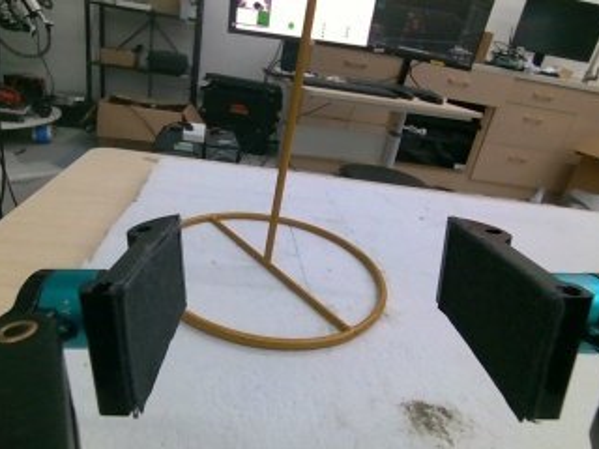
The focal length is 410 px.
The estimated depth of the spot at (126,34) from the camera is 283 cm.
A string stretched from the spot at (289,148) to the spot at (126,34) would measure 316 cm.
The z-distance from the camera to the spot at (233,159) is 181 cm.
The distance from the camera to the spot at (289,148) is 25 cm.
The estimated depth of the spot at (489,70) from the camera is 274 cm.
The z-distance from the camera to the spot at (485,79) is 277 cm.
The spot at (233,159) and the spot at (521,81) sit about 214 cm from each other.
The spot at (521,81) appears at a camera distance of 280 cm.
